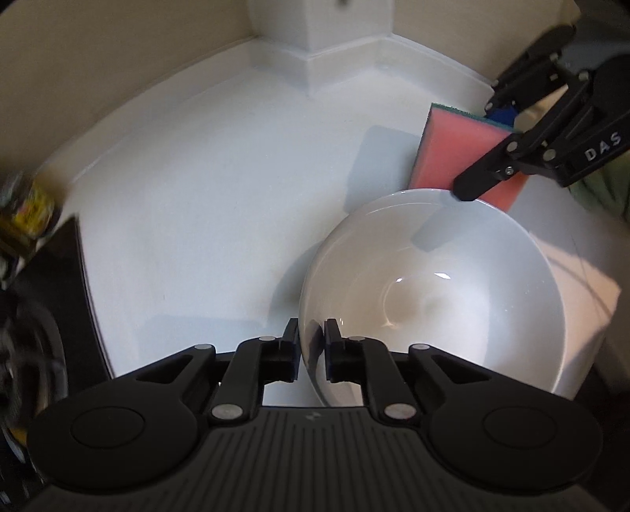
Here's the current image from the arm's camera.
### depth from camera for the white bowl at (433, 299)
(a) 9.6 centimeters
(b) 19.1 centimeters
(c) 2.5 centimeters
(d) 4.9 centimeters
b

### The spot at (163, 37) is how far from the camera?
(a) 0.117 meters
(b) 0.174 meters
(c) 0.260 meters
c

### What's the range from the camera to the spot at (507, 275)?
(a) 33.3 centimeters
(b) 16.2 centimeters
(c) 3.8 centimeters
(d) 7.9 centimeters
b

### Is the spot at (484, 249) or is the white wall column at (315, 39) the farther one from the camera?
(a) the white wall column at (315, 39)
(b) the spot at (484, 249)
a

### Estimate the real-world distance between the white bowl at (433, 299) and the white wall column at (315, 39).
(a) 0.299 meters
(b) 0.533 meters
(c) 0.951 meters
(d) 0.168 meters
a

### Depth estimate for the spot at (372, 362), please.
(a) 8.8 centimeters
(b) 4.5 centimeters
a

